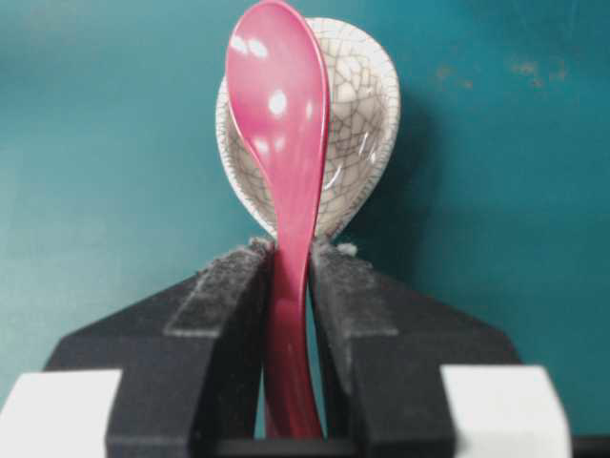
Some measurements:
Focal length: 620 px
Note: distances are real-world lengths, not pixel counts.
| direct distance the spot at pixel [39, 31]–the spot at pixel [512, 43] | 0.21 metres |
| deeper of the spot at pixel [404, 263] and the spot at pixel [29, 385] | The spot at pixel [404, 263] |
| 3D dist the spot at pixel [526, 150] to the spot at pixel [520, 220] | 0.03 metres |
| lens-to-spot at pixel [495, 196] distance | 0.22 metres |
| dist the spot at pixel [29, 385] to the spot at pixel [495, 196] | 0.18 metres |
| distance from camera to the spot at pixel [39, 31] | 0.28 metres |
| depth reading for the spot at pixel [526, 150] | 0.22 metres |
